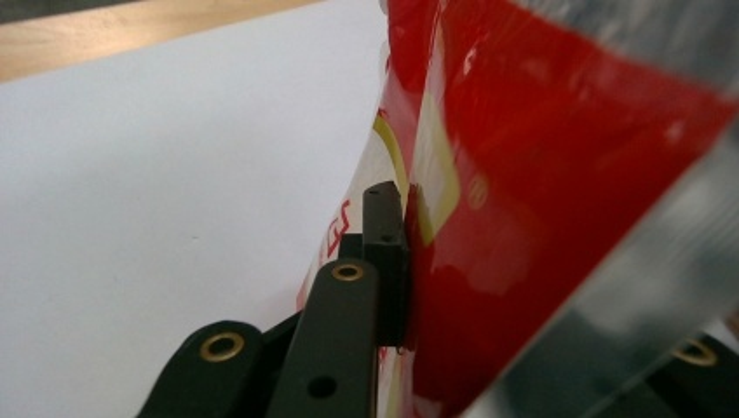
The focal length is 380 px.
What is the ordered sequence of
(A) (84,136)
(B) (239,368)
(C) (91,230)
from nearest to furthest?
(B) (239,368)
(C) (91,230)
(A) (84,136)

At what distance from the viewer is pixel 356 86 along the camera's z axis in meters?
0.34

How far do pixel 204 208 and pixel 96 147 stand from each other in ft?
0.26

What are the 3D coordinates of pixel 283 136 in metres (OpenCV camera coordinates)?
(-0.066, -0.055, 0.287)

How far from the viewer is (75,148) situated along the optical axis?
23.3 cm

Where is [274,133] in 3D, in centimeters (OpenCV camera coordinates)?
(-7.2, -5.8, 28.7)

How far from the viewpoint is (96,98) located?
25.5cm

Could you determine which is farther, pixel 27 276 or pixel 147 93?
pixel 147 93

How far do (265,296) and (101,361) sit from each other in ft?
0.27

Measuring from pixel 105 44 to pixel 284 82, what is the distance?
0.481 feet

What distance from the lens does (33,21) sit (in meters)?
0.30

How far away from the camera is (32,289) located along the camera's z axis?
0.616 feet

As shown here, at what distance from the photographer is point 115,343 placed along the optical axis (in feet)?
0.61

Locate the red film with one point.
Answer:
(523,227)

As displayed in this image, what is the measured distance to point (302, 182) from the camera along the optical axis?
0.27 meters

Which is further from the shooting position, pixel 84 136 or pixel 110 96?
pixel 110 96

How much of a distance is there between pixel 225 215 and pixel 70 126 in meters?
0.12

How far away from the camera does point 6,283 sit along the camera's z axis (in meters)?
0.19
